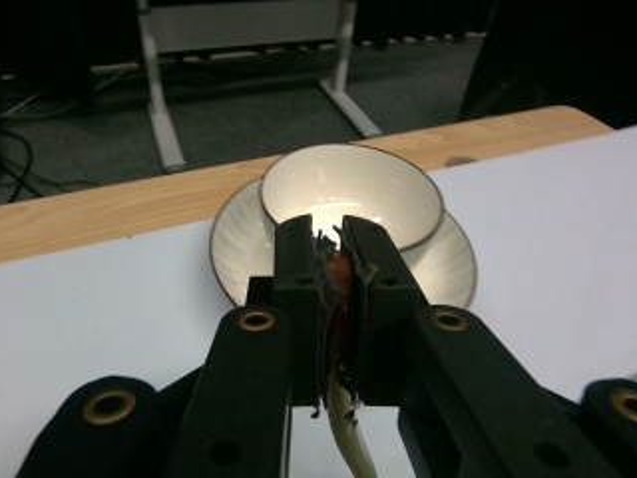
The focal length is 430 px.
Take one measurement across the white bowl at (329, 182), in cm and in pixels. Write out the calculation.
Actual span ≈ 11.4 cm
Edges: (264, 183), (442, 204)
Span in pixels = √((442 − 264)² + (204 − 183)²) = 179 px
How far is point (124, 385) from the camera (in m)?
0.06
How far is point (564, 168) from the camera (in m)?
0.44
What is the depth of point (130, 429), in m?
0.05
